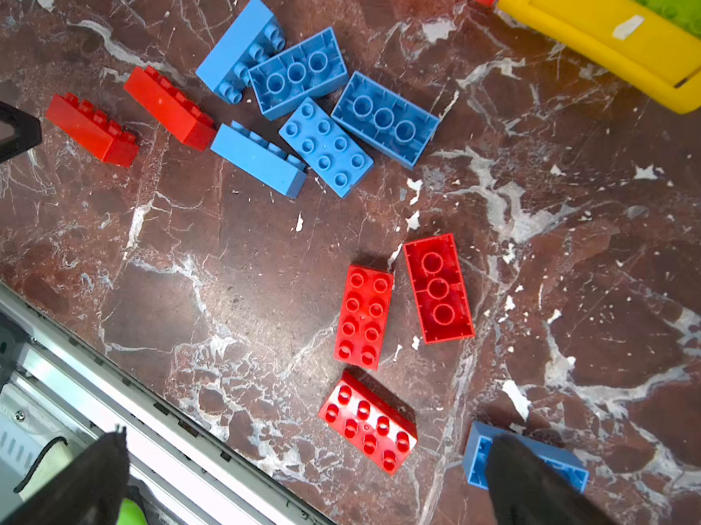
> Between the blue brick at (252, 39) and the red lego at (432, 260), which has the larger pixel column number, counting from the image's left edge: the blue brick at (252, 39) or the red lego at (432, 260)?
the red lego
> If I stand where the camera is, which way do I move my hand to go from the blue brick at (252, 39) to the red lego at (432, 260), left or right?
right
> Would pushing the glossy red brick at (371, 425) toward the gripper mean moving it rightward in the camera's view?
no
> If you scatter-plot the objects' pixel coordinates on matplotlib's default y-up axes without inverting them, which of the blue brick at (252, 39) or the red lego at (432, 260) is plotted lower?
the blue brick
